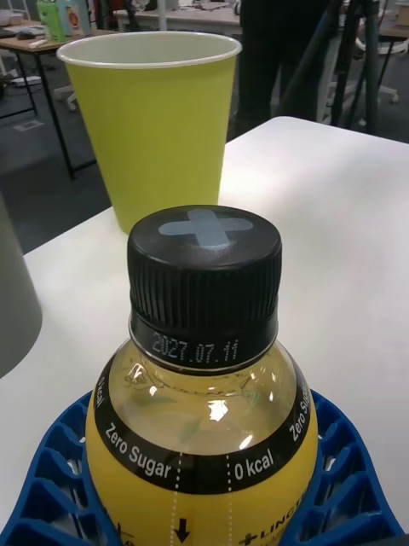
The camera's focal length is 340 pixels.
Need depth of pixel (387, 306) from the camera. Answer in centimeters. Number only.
39.2

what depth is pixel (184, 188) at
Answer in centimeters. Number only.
42.9

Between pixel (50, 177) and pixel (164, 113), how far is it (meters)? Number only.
2.385

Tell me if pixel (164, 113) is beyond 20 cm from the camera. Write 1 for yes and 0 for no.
1

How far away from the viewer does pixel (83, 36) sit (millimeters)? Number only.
1890

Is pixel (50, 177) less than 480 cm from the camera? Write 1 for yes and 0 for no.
1

